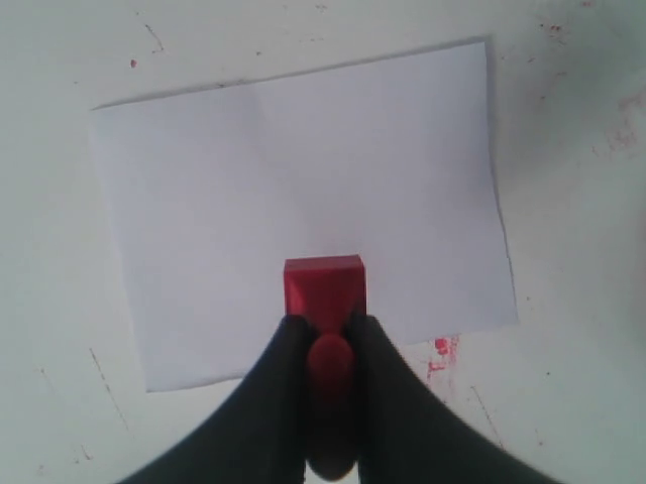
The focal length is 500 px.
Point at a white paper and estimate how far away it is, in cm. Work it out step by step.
Pixel: (302, 171)
Edge pixels: (119, 249), (495, 185)
Size in pixels = sqrt((495 - 119)^2 + (249 - 185)^2) = 381 px
Actual size: about 14.1 cm
Depth = focal length * actual size / size in pixels = 500 * 14.1 / 381 = 18.5 cm
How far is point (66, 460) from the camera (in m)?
0.191
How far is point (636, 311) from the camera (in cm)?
19.1
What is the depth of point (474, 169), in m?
0.184
